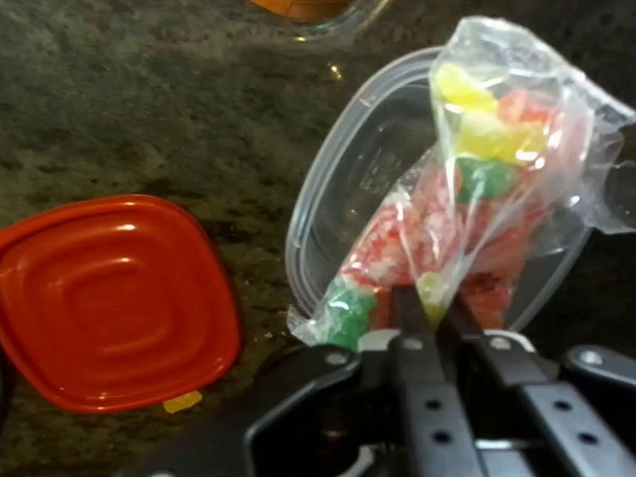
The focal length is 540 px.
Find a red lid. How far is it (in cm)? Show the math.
Pixel: (101, 281)
Edges: (0, 342), (221, 267)
Apparent size = √((221 − 0)² + (342 − 267)²) = 233 px
Real size ≈ 15.5 cm
Depth = focal length × real size ÷ apparent size = 540 × 15.5 ÷ 233 = 35.9 cm
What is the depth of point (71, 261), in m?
0.35
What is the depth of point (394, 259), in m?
0.16
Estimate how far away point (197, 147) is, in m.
0.34
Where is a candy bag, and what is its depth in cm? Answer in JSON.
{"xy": [507, 187], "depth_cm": 15.4}
